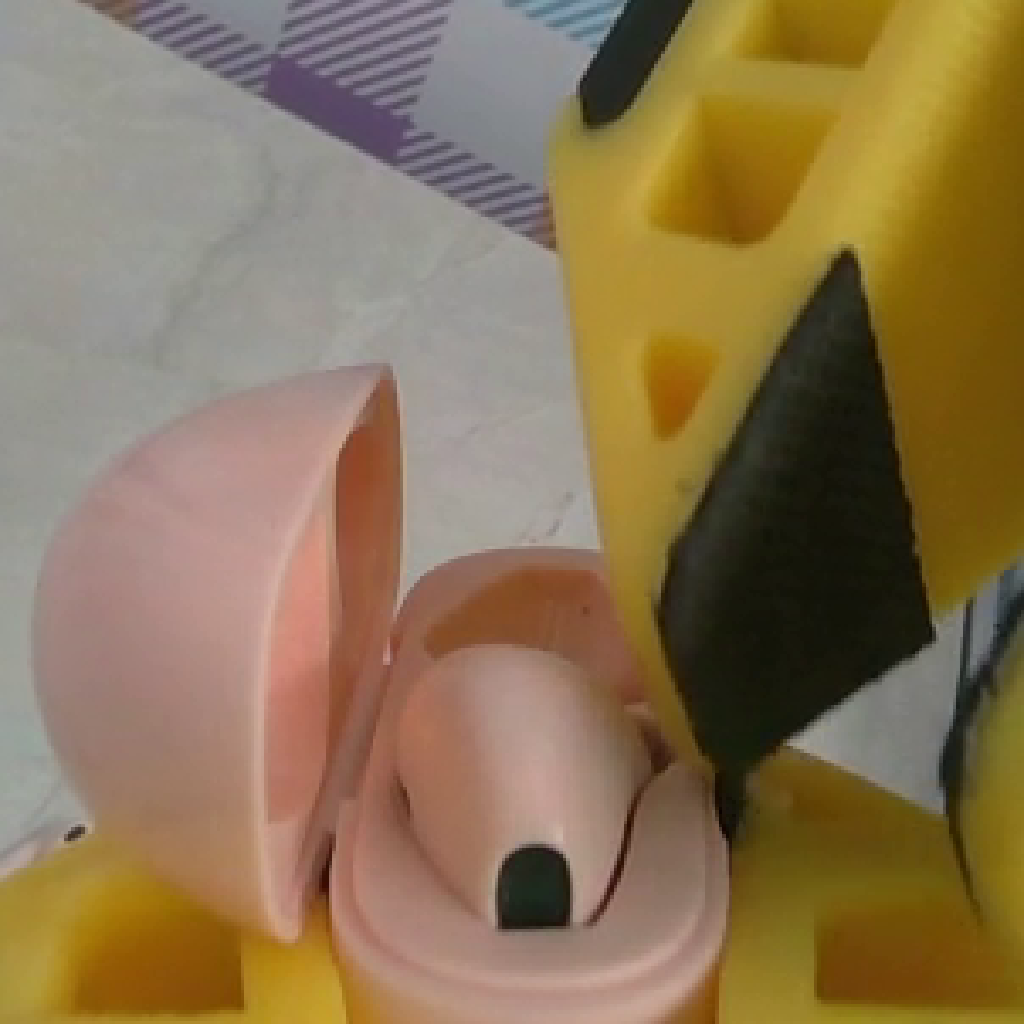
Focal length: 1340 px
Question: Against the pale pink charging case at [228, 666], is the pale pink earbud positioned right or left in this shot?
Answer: right

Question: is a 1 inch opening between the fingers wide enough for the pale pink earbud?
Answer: yep

